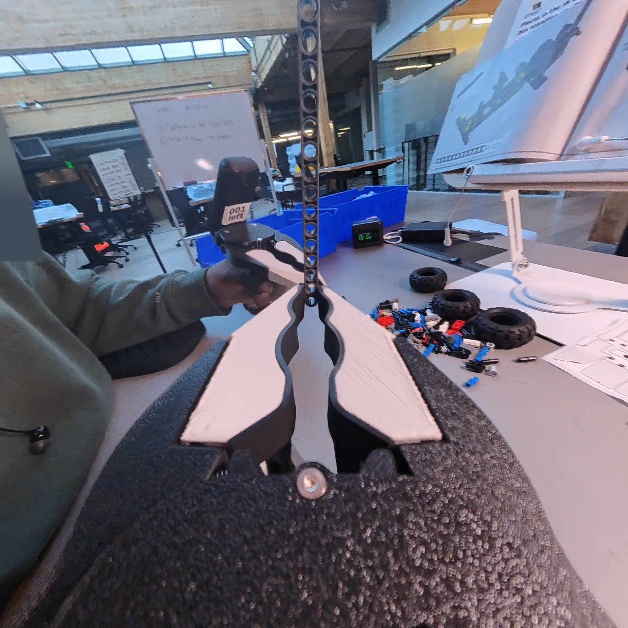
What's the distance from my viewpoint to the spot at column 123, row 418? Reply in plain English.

The photo places the spot at column 123, row 418 at a depth of 29.6 centimeters.

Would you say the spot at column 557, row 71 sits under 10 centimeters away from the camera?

No.

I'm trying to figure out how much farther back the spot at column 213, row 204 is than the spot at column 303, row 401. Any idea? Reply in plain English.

How much farther the spot at column 213, row 204 is than the spot at column 303, row 401 from the camera: 5.7 centimeters.

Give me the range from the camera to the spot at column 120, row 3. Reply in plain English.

The photo places the spot at column 120, row 3 at a depth of 356.5 centimeters.

